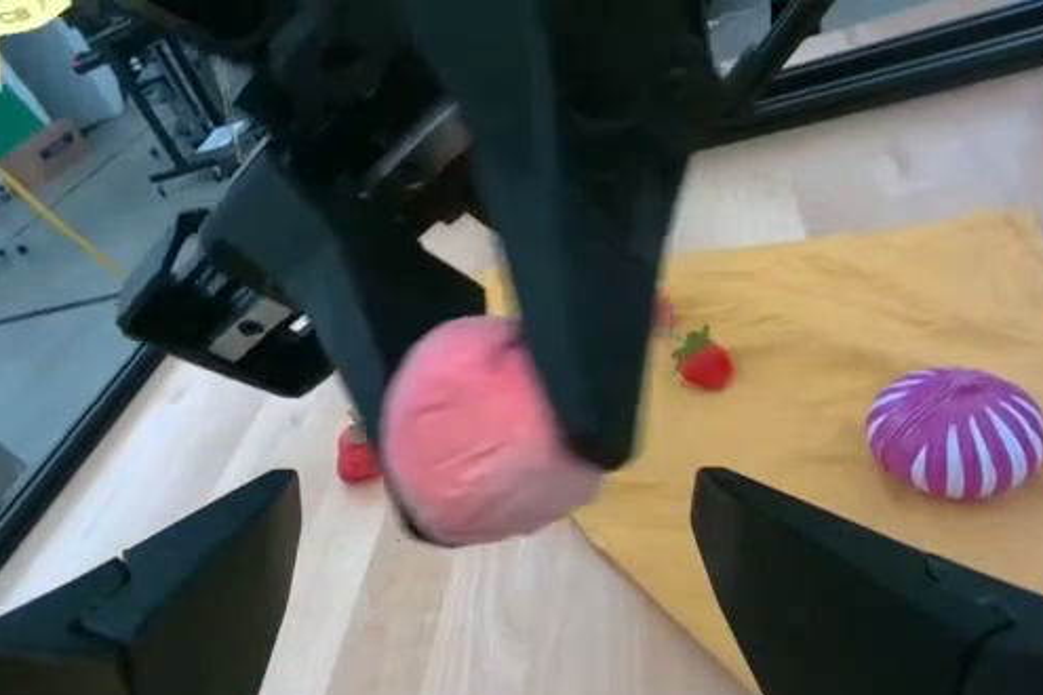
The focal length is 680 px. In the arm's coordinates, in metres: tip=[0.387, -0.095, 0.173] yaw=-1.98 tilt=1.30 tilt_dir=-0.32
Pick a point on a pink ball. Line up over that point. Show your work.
Pink ball: pixel (487, 477)
Spot straight below the gripper: (502, 503)
Gap right in the picture ≈ 0.004 m
Gap up in the picture ≈ -0.016 m, ignoring height (the point only appears above the landing spot because of the viewpoint)
Picture right, in the arm's axes = (cos(yaw), sin(yaw)) = (cos(-1.98), sin(-1.98)) = (-0.398, -0.917)
Picture up, in the arm's axes = (-sin(yaw), cos(yaw)) = (0.917, -0.398)
Move = gap right * picture right + gap up * picture up = 0.004 * (-0.398, -0.917) + (-0.016) * (0.917, -0.398) = (-0.016, 0.003) m
New position = tip + move = (0.387, -0.095) + (-0.016, 0.003) = (0.371, -0.092) m
Distance to move = sqrt((-0.016)^2 + 0.003^2) = 0.016 m
Lined up before the move (within 0.02 m)? 0.016 < 0.02, so yes
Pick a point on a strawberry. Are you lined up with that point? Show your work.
Strawberry: pixel (702, 359)
Spot straight below the gripper: (502, 503)
Gap right in the picture ≈ 0.080 m
Gap up in the picture ≈ 0.213 m
Picture right, in the arm's axes = (cos(yaw), sin(yaw)) = (cos(-1.98), sin(-1.98)) = (-0.398, -0.917)
Picture up, in the arm's axes = (-sin(yaw), cos(yaw)) = (0.917, -0.398)
Move = gap right * picture right + gap up * picture up = 0.080 * (-0.398, -0.917) + 0.213 * (0.917, -0.398) = (0.163, -0.158) m
New position = tip + move = (0.387, -0.095) + (0.163, -0.158) = (0.550, -0.253) m
Distance to move = sqrt(0.163^2 + (-0.158)^2) = 0.227 m
Lined up (within 0.02 m)? 0.227 >= 0.02, so no
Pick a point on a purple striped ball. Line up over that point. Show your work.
Purple striped ball: pixel (955, 424)
Spot straight below the gripper: (502, 503)
Gap right in the picture ≈ 0.141 m
Gap up in the picture ≈ 0.111 m
Picture right, in the arm's axes = (cos(yaw), sin(yaw)) = (cos(-1.98), sin(-1.98)) = (-0.398, -0.917)
Picture up, in the arm's axes = (-sin(yaw), cos(yaw)) = (0.917, -0.398)
Move = gap right * picture right + gap up * picture up = 0.141 * (-0.398, -0.917) + 0.111 * (0.917, -0.398) = (0.046, -0.173) m
New position = tip + move = (0.387, -0.095) + (0.046, -0.173) = (0.433, -0.268) m
Distance to move = sqrt(0.046^2 + (-0.173)^2) = 0.179 m
Lined up before the move (within 0.02 m)? 0.179 >= 0.02, so no
